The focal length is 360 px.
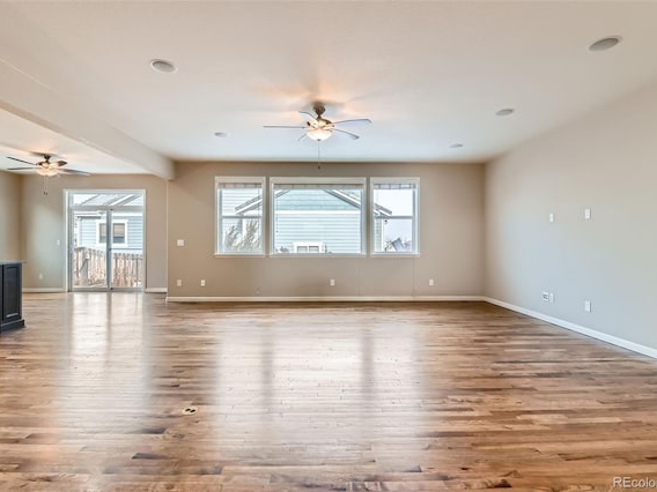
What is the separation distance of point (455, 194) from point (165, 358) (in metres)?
6.05

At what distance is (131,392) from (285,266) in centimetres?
458

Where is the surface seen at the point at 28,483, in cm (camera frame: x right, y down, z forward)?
(-141, 111, 164)

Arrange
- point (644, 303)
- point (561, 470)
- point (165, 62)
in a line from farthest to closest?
point (644, 303) → point (165, 62) → point (561, 470)

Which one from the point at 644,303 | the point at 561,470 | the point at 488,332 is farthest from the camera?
the point at 488,332

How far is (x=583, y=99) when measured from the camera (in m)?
4.09

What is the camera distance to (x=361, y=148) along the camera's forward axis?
6128mm

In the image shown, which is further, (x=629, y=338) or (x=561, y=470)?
(x=629, y=338)

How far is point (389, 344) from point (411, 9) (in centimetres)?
313

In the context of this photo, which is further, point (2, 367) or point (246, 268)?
point (246, 268)

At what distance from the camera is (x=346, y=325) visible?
16.4 feet

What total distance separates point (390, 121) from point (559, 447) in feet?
12.9

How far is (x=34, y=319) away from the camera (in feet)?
17.3

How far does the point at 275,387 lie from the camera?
110 inches

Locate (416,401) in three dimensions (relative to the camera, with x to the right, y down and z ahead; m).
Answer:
(0.62, 1.10, 2.57)

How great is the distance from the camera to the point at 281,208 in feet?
23.6

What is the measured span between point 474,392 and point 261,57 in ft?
10.5

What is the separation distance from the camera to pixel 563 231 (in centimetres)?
503

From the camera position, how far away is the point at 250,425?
2207mm

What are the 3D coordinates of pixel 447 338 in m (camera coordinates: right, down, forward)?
(1.40, 1.10, 4.30)

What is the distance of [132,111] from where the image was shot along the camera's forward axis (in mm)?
4286

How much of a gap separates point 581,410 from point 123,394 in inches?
127

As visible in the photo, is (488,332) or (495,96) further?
(488,332)
